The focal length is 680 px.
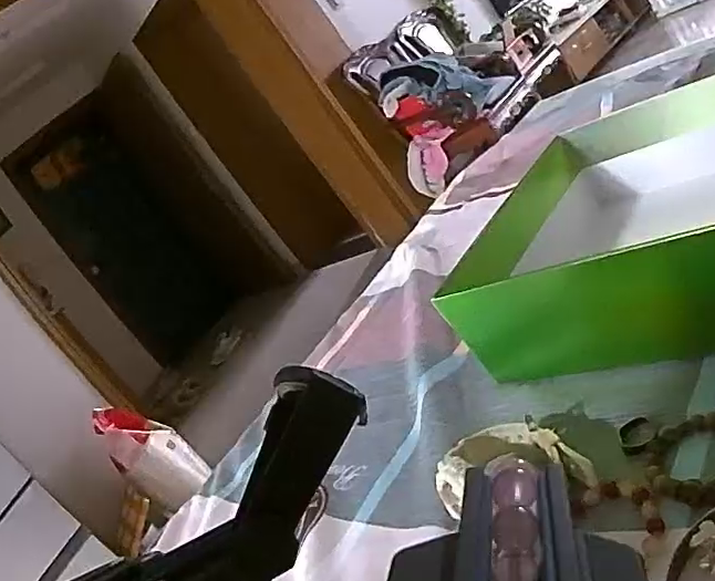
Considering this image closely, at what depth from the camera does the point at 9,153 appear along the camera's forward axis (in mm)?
4431

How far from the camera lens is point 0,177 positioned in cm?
439.6

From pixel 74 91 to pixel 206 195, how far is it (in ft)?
4.608

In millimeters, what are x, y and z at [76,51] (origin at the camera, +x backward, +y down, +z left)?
(-4502, -1712, 2134)

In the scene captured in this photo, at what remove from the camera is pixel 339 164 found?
363.2cm

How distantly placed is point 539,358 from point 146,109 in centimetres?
460.3

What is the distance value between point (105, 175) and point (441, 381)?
4886 millimetres

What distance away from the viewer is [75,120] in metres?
4.747

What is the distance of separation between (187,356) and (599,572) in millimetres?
5083

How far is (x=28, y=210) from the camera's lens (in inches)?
176.86

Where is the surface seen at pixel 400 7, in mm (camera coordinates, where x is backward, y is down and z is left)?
(-3880, -1706, -194)

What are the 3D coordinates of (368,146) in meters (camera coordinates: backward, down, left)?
(-3.518, -0.747, -0.040)

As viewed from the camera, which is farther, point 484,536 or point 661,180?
point 661,180

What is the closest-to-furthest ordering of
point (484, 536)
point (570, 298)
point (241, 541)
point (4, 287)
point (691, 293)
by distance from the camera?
point (484, 536) < point (241, 541) < point (691, 293) < point (570, 298) < point (4, 287)

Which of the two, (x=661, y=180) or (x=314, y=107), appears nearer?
(x=661, y=180)

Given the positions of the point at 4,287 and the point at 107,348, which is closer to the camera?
the point at 4,287

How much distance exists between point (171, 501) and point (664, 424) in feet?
7.997

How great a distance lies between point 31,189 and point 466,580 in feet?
16.795

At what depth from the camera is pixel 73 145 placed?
473.6 cm

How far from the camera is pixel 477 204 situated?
2.444 feet

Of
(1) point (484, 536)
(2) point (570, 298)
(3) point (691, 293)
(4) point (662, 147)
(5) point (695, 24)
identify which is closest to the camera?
(1) point (484, 536)

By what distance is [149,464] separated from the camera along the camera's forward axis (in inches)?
94.71

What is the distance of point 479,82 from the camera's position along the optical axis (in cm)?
329.2
